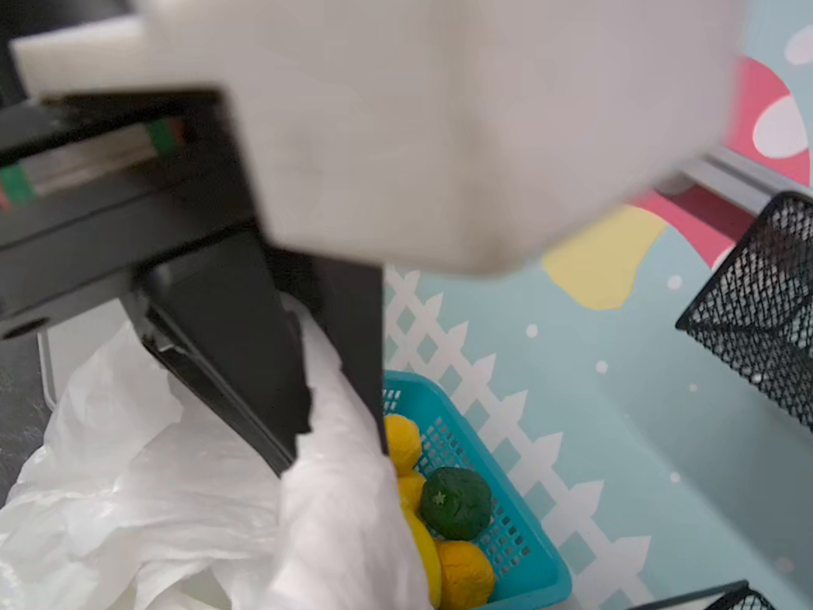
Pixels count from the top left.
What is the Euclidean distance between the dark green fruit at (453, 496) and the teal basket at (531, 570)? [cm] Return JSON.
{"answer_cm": 9.3}
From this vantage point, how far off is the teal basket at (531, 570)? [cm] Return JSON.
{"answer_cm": 47.6}
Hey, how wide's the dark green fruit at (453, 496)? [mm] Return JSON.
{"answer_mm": 67}
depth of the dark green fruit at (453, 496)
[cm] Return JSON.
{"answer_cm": 48.9}
